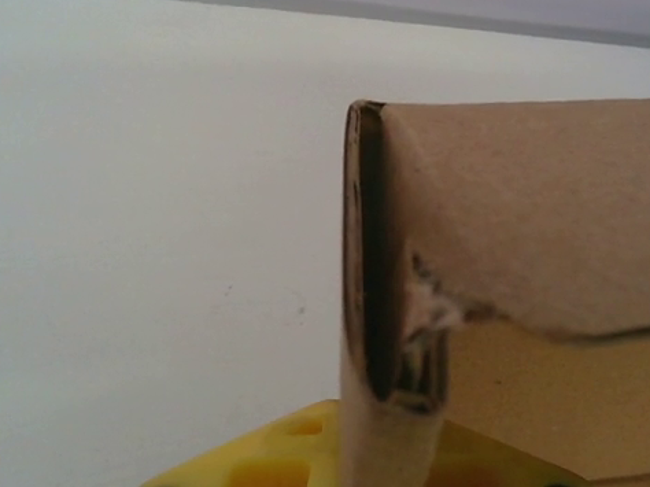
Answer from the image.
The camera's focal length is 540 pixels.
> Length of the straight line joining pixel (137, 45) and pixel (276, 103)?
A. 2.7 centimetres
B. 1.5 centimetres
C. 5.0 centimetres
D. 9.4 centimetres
D
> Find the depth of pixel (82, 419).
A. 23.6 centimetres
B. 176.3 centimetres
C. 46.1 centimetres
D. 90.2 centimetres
A
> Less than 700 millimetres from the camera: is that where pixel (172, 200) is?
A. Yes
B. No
A
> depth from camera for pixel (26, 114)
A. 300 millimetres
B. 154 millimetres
A
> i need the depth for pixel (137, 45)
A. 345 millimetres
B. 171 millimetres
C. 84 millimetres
A
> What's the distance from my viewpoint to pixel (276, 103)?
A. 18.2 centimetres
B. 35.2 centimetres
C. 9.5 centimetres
B
